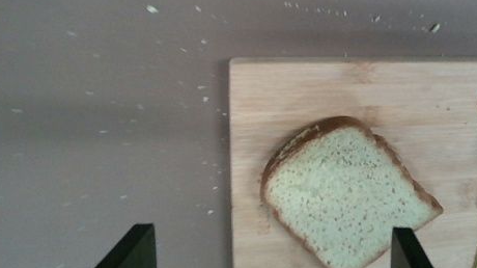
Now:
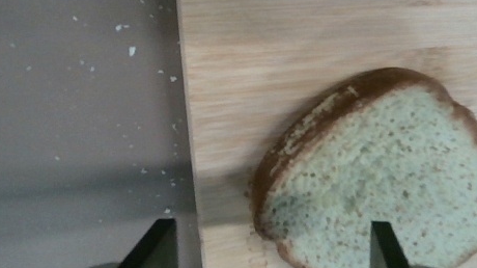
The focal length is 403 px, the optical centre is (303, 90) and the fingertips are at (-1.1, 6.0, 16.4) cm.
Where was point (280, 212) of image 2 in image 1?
[274, 190]
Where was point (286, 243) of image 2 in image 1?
[278, 210]
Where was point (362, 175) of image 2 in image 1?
[323, 175]
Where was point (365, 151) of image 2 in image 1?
[324, 161]
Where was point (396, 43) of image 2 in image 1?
[346, 103]
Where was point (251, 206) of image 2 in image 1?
[260, 187]
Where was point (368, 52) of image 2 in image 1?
[329, 107]
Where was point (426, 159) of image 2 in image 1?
[362, 170]
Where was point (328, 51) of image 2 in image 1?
[306, 105]
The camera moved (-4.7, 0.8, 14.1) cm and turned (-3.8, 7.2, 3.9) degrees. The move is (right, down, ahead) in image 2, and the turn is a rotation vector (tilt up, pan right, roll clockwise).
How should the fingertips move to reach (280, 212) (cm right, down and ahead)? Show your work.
Same point in image 1: (274, 190)
Lens distortion: small
Without the rotation = (274, 190) rotated by (3.8, -7.2, -3.9) degrees = (229, 167)
Shift in x = 229 − 280 = -51 px
Pixels from centre = 229 − 303 = -74 px
Depth = (focal length × move right − pixels from centre × move ahead) / shift = (403 × (-4.7) − (-74) × 14.1) / (-51) = (-1894.1 − (-1043.4)) / (-51) = -850.7 / (-51) = 16.7 cm
Right of the camera = (x − centre x) × depth / focal length = (280 − 303) × 16.7 / 403 = -1.0 cm
Down from the camera = (y − centre y) × depth / focal length = (212 − 90) × 16.7 / 403 = 5.1 cm
From the fingertips = (right, down, depth) − fingertips = (-1.0, 5.1, 16.7) − (-1.1, 6.0, 16.4) = (0.1, -0.9, 0.3) cm
Would closing now pinch that exact spot? yes
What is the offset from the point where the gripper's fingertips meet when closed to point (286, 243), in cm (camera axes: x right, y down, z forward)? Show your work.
Same point in image 1: (278, 210)
Lens distortion: small
Without the rotation = (278, 210) rotated by (3.8, -7.2, -3.9) degrees = (235, 186)
Shift in y = 186 − 243 = -57 px
Pixels from centre = 186 − 90 = 96 px
Depth = (focal length × move down − pixels from centre × move ahead) / shift = (403 × 0.8 − 96 × 14.1) / (-57) = (322.4 − 1353.6) / (-57) = -1031.2 / (-57) = 18.1 cm
Right of the camera = (x − centre x) × depth / focal length = (286 − 303) × 18.1 / 403 = -0.8 cm
Down from the camera = (y − centre y) × depth / focal length = (243 − 90) × 18.1 / 403 = 6.9 cm
From the fingertips = (right, down, depth) − fingertips = (-0.8, 6.9, 18.1) − (-1.1, 6.0, 16.4) = (0.3, 0.9, 1.7) cm
Would closing now pinch that exact spot? no
